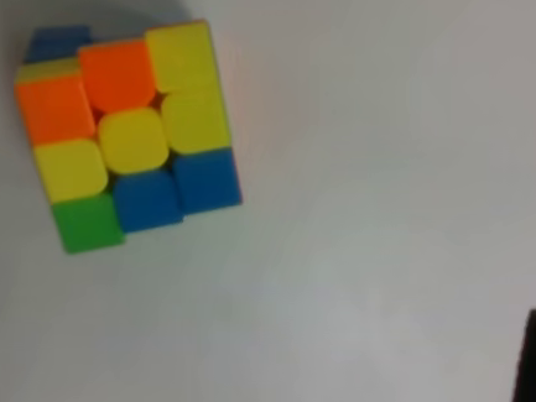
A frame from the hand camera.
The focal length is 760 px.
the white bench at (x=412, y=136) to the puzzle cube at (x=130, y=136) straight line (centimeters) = 12
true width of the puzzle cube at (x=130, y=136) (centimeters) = 5
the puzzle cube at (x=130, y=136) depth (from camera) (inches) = 8
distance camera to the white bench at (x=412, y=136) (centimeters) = 29
